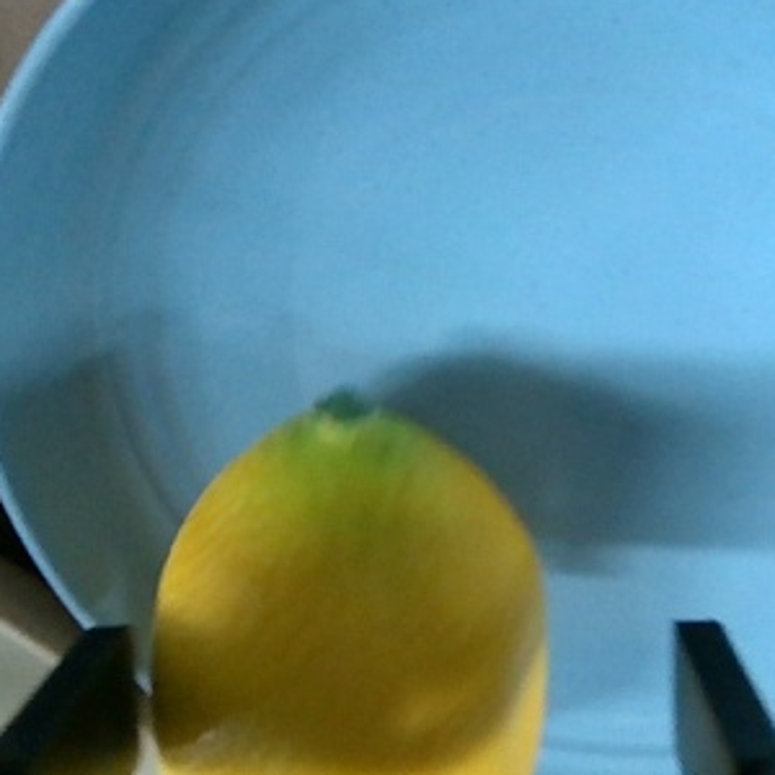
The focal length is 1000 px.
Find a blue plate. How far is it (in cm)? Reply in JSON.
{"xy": [729, 135], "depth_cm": 14.6}
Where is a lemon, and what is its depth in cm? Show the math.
Location: (350, 639)
Opposite edges: (153, 645), (543, 645)
Size in pixels = 543 − 153 = 390 px
Physical size ≈ 5.7 cm
Distance = focal length × physical size ÷ size in pixels = 1000 × 5.7 ÷ 390 = 14.6 cm
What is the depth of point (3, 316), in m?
0.167
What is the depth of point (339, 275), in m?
0.168
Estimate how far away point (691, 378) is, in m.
0.166
